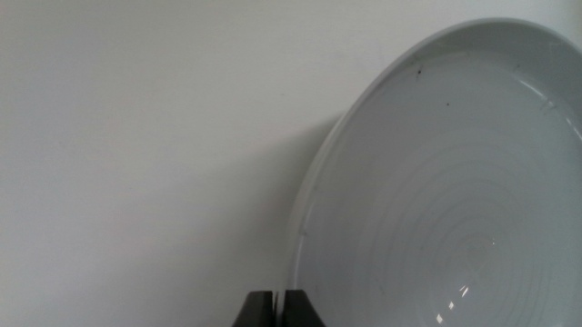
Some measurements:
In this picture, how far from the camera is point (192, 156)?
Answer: ~15.5 cm
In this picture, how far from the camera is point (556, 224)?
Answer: ~15.9 cm
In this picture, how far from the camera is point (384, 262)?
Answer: ~13.5 cm
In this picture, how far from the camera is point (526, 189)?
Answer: ~15.2 cm
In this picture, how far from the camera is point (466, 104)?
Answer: ~14.0 cm
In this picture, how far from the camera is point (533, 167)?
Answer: ~15.2 cm
